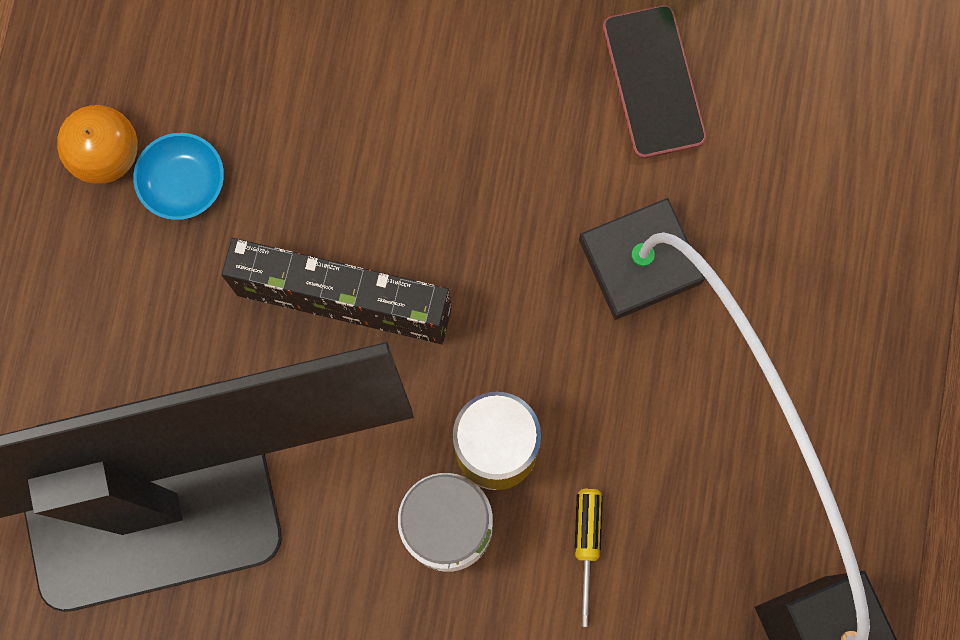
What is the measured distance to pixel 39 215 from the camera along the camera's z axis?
143.6 centimetres

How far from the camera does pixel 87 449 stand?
1055 millimetres

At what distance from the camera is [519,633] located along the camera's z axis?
4.455 feet

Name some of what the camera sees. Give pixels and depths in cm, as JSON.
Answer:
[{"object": "phone", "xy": [654, 81], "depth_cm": 144.9}, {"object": "screwdriver", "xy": [588, 537], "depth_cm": 135.2}]

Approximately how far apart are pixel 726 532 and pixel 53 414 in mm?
619

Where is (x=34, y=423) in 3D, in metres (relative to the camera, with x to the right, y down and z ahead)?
(-0.406, 0.094, 1.398)

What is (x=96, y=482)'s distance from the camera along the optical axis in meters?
1.11

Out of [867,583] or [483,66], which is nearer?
[867,583]

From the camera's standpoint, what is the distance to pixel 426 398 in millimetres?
1400

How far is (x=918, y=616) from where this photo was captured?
6.690 ft

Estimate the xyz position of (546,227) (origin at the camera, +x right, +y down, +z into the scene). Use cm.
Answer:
(6.2, -8.6, 143.0)

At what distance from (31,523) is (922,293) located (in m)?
0.84

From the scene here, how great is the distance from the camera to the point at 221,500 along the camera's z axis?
1.37 metres

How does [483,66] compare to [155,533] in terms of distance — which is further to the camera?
[483,66]

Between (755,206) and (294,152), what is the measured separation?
1.429 feet

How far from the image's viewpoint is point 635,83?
1.45m

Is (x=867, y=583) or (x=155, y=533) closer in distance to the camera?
(x=867, y=583)

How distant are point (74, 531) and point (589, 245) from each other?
52.9cm
